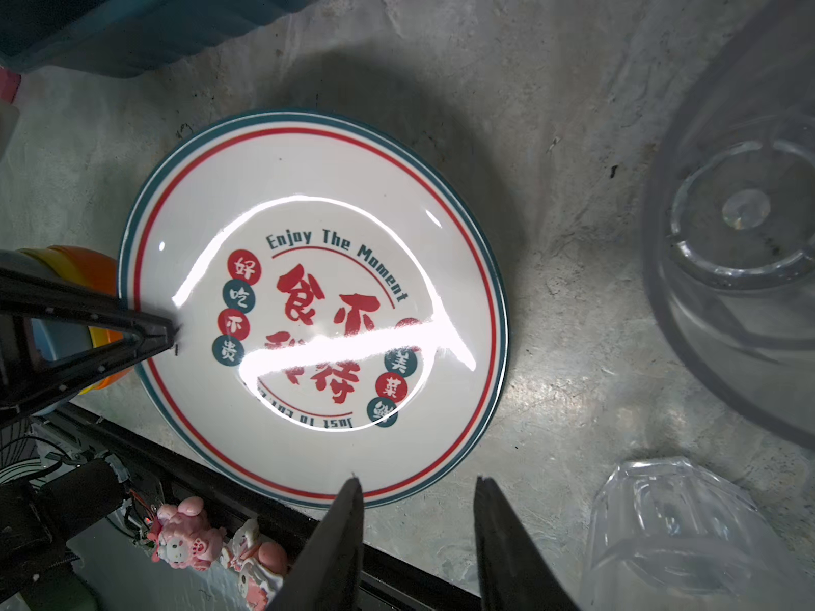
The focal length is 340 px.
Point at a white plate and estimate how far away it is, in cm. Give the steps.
Location: (303, 245)
Opposite edges: (312, 113), (312, 505)
Size in pixels = 505 − 113 = 392 px
Real size ≈ 20.8 cm
Depth = focal length × real size / size in pixels = 340 × 20.8 / 392 = 18.0 cm
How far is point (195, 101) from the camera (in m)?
0.243
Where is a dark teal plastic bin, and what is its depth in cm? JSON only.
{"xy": [103, 36], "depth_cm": 16.9}
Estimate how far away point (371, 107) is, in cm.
18.5
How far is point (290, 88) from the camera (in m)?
0.206
